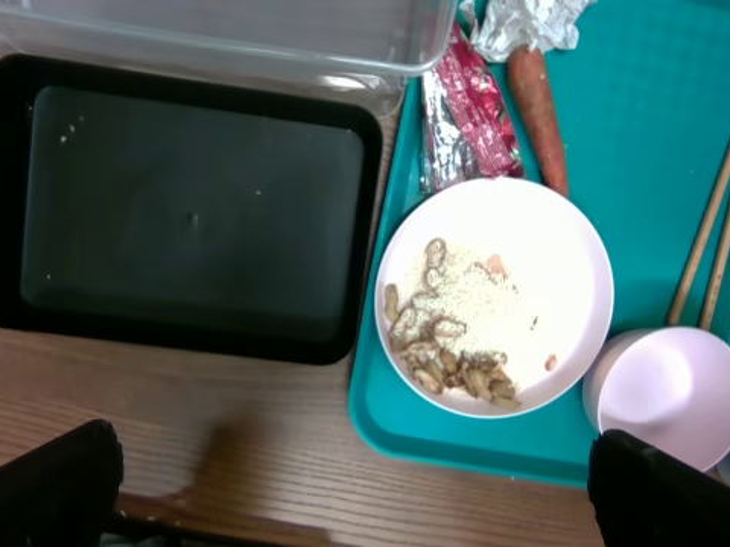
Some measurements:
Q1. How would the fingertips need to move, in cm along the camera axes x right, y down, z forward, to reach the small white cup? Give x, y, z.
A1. [25.7, 5.8, 31.2]

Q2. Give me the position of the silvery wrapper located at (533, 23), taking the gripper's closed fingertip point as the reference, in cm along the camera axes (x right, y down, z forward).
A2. [12.6, -21.3, 25.4]

